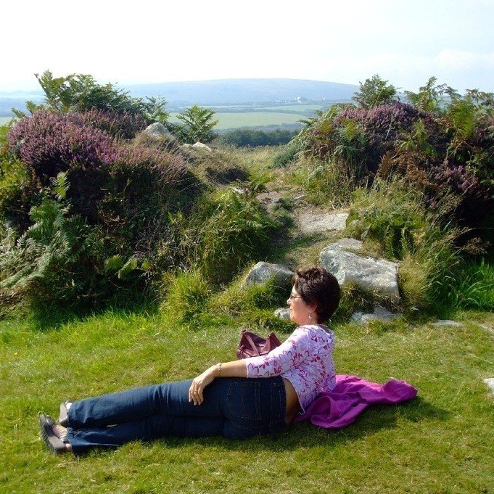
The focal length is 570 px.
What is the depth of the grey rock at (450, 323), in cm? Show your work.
Opposite edges: (432, 323), (462, 323)
Physical size ≈ 34.7 cm
Apparent size = 462 - 432 = 30 px
Distance = focal length * physical size / apparent size = 570 * 34.7 / 30 = 659.3 cm
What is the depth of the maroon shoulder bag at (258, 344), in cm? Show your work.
Opposite edges: (238, 343), (280, 343)
Physical size ≈ 34.7 cm
Apparent size = 280 - 238 = 42 px
Distance = focal length * physical size / apparent size = 570 * 34.7 / 42 = 470.9 cm
